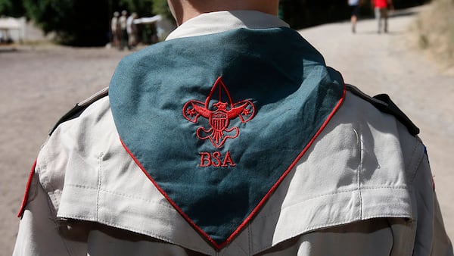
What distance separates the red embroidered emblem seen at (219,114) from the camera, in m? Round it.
Around 1.13 m

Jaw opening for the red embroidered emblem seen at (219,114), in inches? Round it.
Around 3 in

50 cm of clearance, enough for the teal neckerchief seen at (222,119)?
Yep

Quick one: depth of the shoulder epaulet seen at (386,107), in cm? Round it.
Around 113 cm

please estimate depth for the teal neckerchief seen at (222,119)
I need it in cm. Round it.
Around 113 cm

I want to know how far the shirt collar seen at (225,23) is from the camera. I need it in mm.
Around 1141 mm

